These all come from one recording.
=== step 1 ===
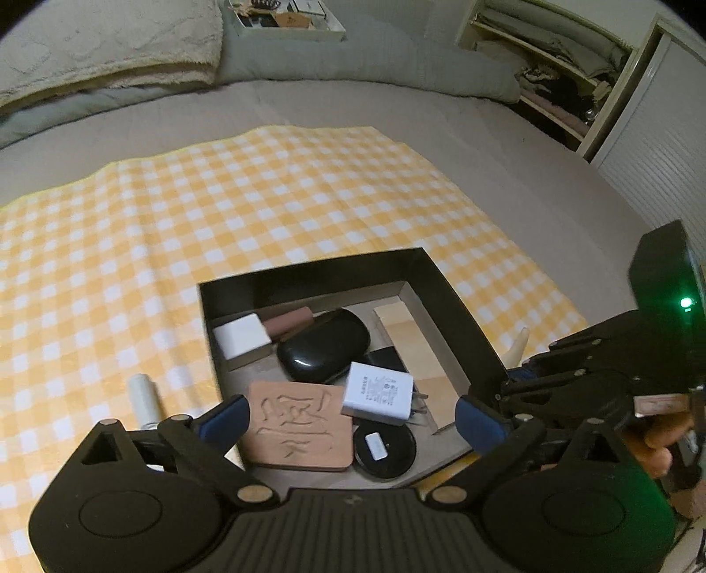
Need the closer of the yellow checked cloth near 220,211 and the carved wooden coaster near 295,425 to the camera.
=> The carved wooden coaster
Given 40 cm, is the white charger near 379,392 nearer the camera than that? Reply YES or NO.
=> YES
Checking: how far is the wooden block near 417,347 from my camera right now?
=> Around 28 cm
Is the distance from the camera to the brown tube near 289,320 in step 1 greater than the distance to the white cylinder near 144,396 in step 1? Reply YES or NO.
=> YES
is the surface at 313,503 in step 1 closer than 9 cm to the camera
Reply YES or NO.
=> YES
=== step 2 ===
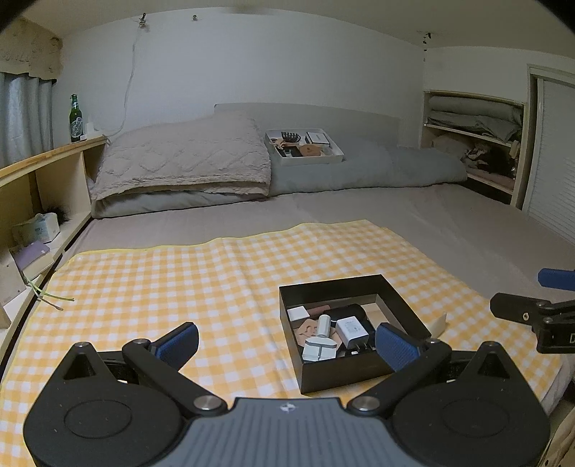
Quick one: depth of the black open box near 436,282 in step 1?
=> Around 28 cm
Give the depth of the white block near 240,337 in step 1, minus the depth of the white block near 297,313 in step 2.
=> -21 cm
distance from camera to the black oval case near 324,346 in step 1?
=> Around 25 cm
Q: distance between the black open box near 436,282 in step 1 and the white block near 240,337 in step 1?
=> Around 17 cm
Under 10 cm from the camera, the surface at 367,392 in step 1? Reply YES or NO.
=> NO
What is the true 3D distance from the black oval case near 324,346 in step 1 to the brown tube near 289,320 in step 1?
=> Around 4 cm
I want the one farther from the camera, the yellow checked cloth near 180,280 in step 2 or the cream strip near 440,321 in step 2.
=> The yellow checked cloth
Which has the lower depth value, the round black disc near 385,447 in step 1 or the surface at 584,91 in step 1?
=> The round black disc near 385,447 in step 1
